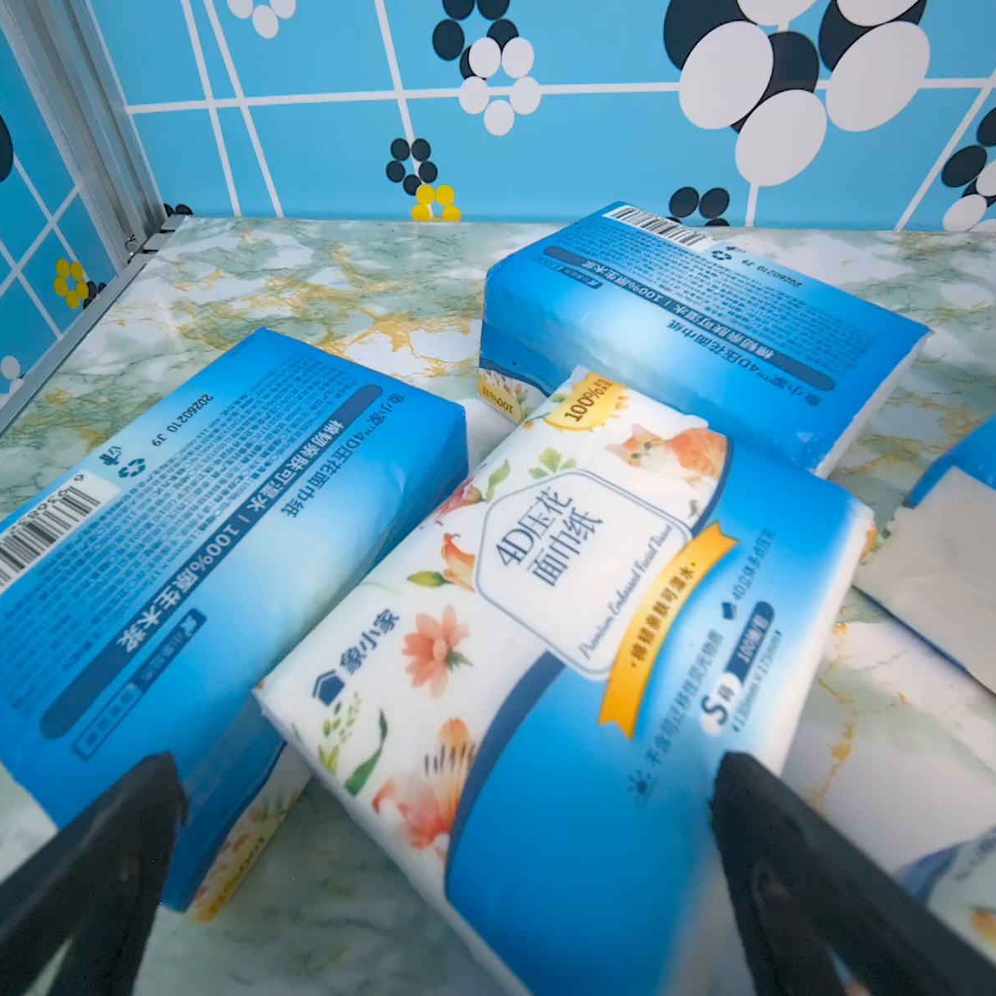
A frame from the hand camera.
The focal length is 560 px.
<question>If the arm swaps the places of the pale blue pack seen at [105, 624] and the floral pack seen at [582, 637], which way does the floral pack seen at [582, 637] travel in the image, right or left?</question>
<answer>left</answer>
<question>Would a gripper moving from the pale blue pack seen at [105, 624] to the floral pack seen at [582, 637] need to go leftward in the frame?</question>
<answer>no</answer>
